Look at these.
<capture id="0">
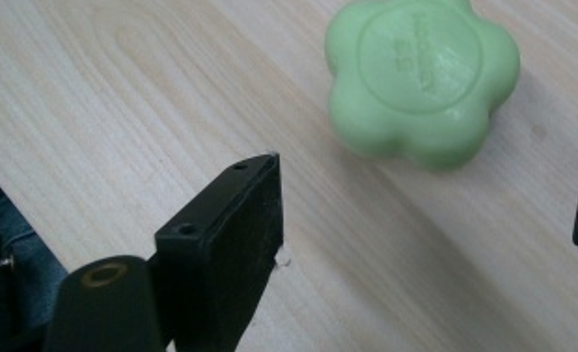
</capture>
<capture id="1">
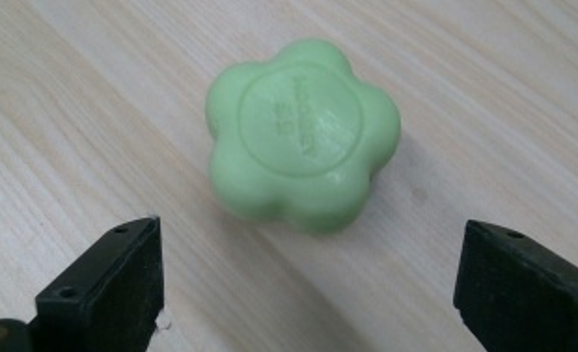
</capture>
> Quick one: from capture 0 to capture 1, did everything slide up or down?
Down.
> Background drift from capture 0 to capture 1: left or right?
Left.
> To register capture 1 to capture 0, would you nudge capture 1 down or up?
Up.
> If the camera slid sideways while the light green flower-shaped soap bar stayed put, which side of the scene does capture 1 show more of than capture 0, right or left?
Right.
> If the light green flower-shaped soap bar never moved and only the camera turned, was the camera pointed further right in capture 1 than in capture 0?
Yes.
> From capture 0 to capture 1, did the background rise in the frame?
No.
